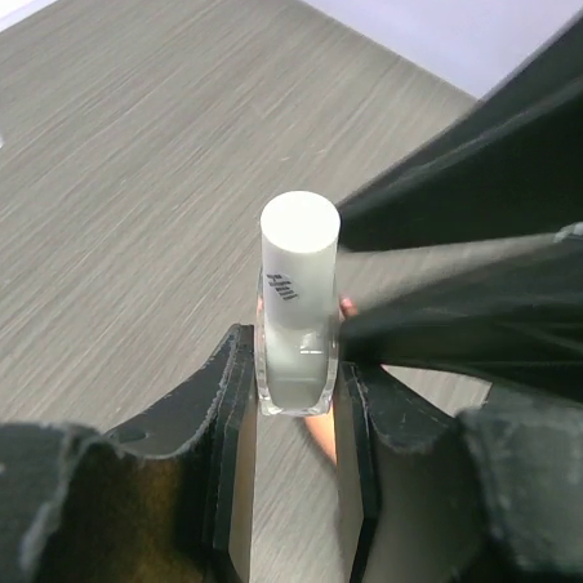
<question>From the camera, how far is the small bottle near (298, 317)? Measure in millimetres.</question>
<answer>I'd say 107 mm.</answer>
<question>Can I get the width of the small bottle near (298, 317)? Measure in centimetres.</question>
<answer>1.7 cm or so.</answer>
